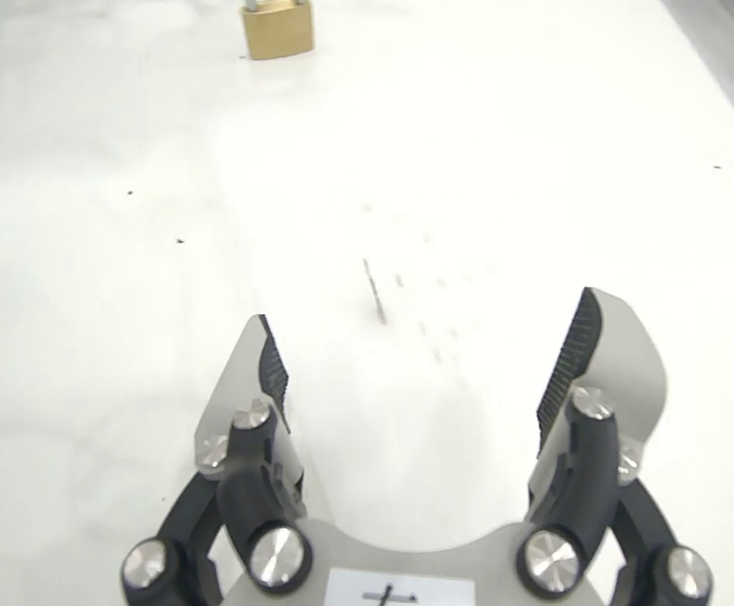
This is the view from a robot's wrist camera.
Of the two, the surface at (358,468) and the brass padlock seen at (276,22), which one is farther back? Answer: Probably the brass padlock seen at (276,22).
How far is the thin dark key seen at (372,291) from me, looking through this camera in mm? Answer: 204 mm or so.
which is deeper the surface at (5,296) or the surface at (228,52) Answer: That's the surface at (228,52).
